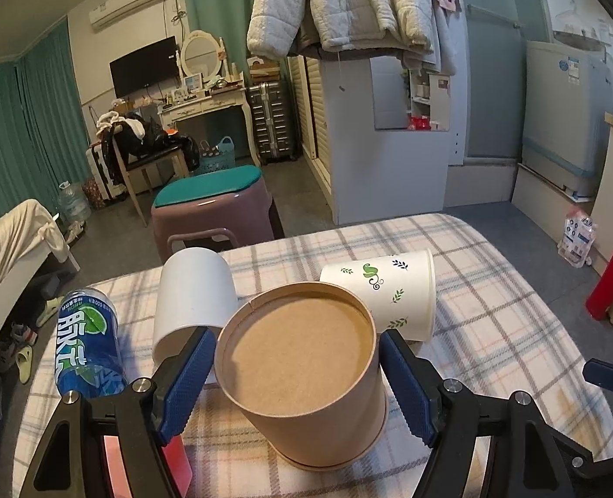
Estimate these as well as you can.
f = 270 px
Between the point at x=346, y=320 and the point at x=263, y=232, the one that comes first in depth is the point at x=346, y=320.
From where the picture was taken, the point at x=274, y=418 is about 0.078 meters away.
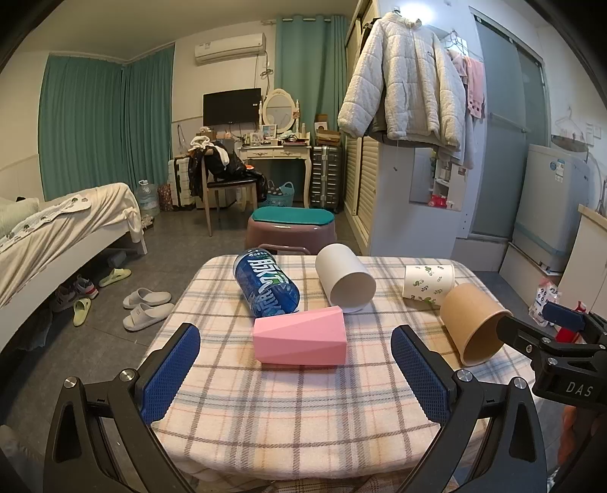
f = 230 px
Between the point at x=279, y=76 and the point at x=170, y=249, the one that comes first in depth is the point at x=170, y=249.
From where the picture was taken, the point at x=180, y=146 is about 2.571 meters away.
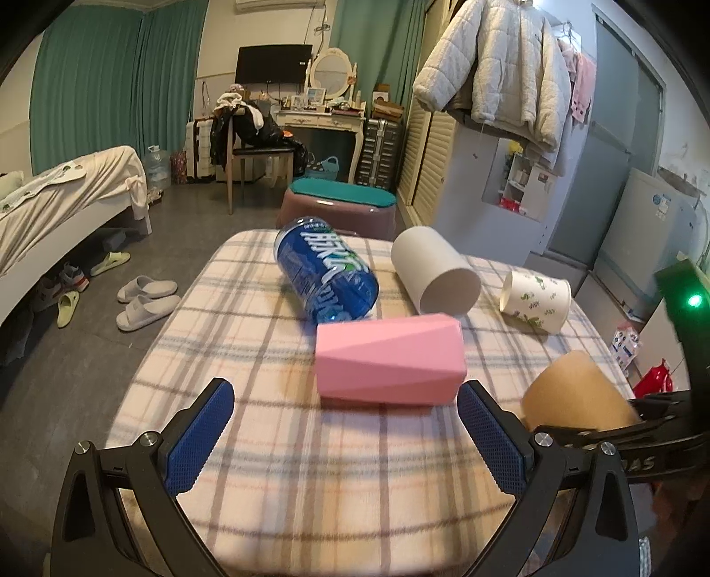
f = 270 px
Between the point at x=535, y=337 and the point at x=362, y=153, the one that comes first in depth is the point at x=535, y=337.
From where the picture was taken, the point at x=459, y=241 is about 1.237 meters away.
